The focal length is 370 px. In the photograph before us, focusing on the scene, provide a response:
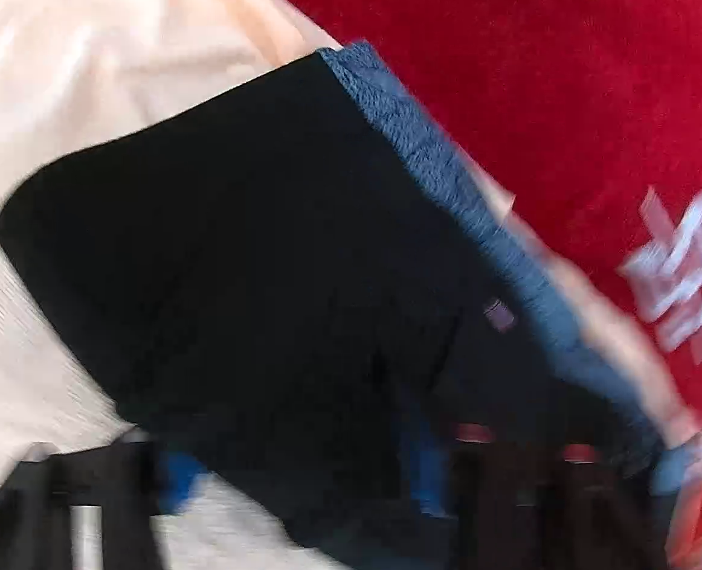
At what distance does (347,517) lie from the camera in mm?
128

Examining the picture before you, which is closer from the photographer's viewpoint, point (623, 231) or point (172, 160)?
point (172, 160)

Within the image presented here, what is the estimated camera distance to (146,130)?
0.128 meters

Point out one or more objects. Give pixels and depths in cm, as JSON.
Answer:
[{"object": "pants", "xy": [244, 245], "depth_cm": 13.8}]

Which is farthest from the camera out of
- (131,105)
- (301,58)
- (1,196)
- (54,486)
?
(301,58)

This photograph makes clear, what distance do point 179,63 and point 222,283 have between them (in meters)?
0.113

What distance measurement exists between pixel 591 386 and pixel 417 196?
0.199 meters

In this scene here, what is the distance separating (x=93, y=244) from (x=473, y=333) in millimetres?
172

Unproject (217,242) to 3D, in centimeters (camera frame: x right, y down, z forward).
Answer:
(-5.0, -1.6, 13.4)

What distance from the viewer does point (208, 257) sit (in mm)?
131

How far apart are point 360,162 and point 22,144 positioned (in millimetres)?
157

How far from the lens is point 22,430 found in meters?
0.088

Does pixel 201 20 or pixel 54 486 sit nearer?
pixel 54 486

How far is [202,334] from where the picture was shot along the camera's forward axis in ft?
0.405

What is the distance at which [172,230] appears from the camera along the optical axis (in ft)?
0.415

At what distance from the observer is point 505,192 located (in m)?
0.225

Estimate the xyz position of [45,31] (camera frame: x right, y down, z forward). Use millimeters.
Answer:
(-155, -132, 110)

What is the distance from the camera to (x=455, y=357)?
0.558 feet
